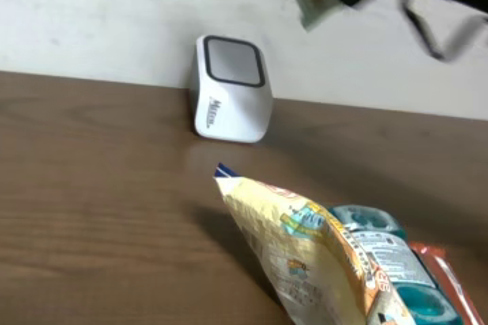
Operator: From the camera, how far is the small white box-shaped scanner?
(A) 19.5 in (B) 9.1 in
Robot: (A)
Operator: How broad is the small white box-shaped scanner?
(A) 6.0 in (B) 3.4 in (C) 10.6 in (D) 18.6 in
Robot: (B)
